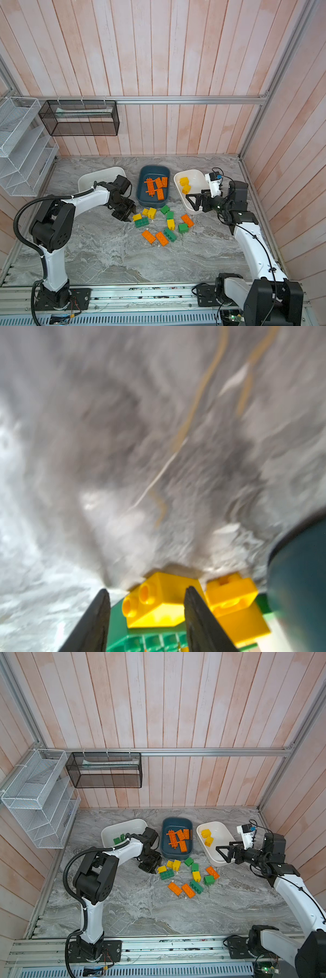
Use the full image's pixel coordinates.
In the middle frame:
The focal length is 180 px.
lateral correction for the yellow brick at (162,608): right 1 centimeter
